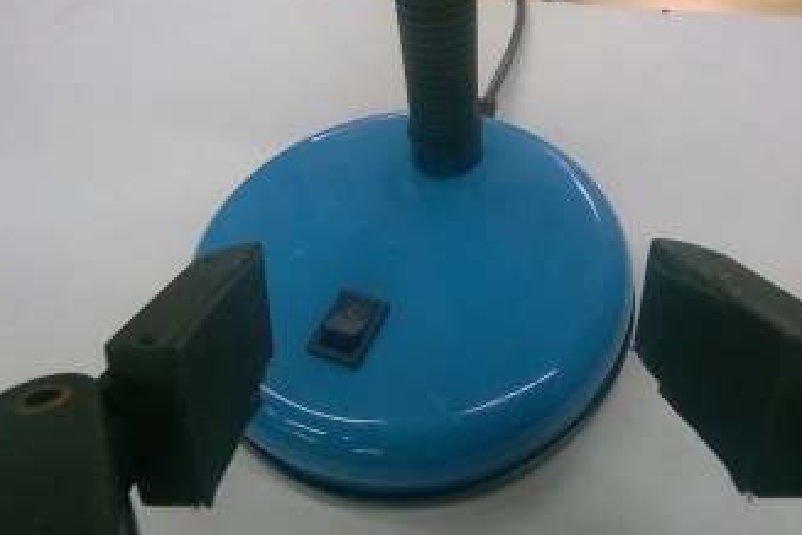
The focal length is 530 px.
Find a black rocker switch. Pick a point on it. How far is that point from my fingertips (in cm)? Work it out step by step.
Where the fingertips would meet: pixel (457, 320), depth ≈ 11.2 cm
Black rocker switch: pixel (349, 325), depth ≈ 14.2 cm
Ahead = object depth - fingertip depth = 14.2 - 11.2 = 3.0 cm
Right of the fingertips ≈ -2.6 cm
Down from the fingertips ≈ 0.3 cm
Distance = √(ahead² + right² + down²) = √(3.0² + (-2.6)² + 0.3²) = 4.0 cm
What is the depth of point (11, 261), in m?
0.205
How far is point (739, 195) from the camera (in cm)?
19.5
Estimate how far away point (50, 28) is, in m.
0.325
